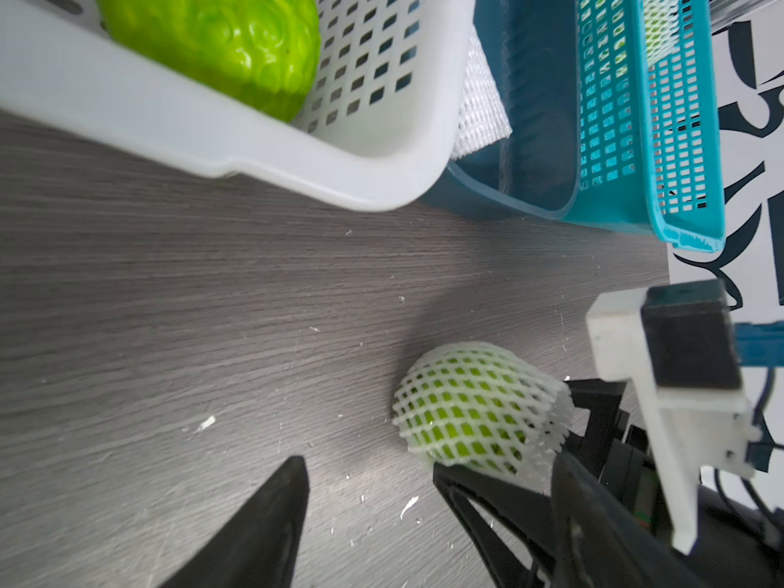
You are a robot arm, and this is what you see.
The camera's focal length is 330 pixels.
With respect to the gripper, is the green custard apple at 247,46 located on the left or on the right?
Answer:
left
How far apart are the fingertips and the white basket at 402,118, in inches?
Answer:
approx. 4.1 in
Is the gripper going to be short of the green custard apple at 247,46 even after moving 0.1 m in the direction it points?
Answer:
nope
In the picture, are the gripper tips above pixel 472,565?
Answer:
yep
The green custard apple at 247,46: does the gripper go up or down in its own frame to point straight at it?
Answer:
up
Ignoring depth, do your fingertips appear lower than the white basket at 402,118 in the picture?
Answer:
yep
